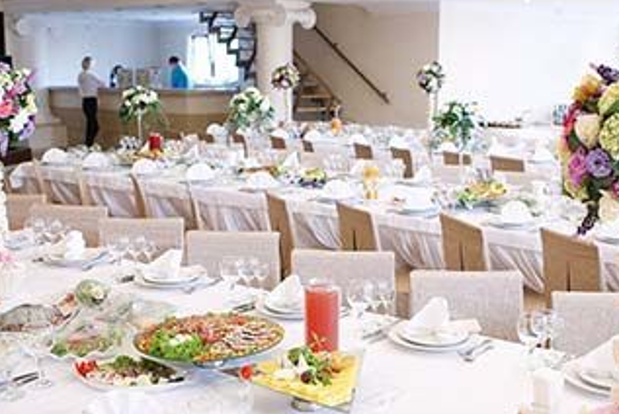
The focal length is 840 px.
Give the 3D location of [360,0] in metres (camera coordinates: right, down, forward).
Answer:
(0.81, -3.24, 13.24)

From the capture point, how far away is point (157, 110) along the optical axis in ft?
30.6

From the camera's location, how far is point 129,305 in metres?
2.96

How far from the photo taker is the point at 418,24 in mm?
14099

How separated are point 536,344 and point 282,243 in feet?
10.8

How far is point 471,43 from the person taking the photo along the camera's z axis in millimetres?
13983

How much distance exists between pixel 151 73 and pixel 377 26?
6.47 m

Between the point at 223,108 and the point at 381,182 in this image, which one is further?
the point at 223,108

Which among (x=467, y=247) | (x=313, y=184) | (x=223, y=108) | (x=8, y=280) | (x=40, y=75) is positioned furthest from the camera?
(x=40, y=75)

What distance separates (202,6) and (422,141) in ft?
21.5

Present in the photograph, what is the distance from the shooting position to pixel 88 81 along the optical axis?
15776 millimetres

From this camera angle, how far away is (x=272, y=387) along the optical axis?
225cm

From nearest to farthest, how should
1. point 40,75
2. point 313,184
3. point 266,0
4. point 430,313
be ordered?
point 430,313, point 313,184, point 266,0, point 40,75

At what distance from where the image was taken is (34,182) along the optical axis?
8.20m

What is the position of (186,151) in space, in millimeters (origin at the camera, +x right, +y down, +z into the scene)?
(-1240, -566, 8727)

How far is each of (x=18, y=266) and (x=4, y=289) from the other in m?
0.12

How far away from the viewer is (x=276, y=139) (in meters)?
10.5

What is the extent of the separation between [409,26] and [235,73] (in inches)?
354

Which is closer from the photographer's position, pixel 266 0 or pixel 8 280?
pixel 8 280

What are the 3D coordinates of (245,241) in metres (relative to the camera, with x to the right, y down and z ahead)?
(-0.31, 0.16, 4.10)

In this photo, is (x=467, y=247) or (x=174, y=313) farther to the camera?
(x=467, y=247)

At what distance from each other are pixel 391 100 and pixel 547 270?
1073 centimetres

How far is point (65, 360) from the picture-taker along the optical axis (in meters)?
2.70
